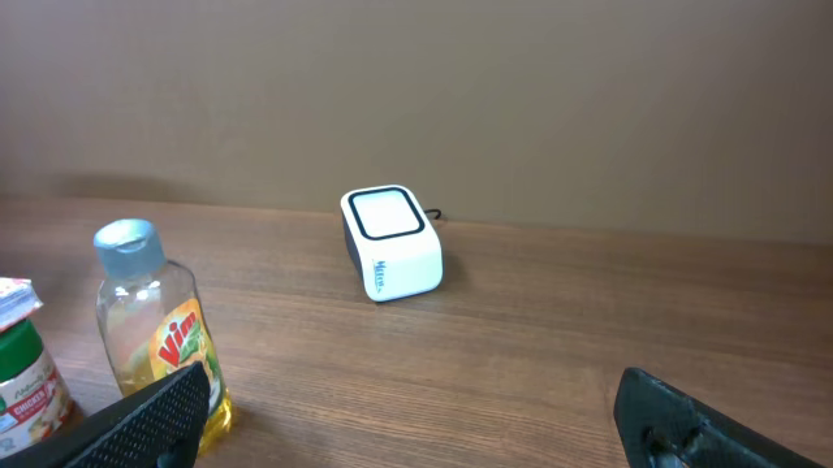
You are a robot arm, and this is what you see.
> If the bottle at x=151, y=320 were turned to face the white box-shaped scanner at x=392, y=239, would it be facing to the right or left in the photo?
Right
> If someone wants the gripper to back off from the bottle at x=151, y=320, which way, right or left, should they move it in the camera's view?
Right
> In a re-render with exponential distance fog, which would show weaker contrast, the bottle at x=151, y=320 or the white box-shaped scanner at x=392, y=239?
The white box-shaped scanner
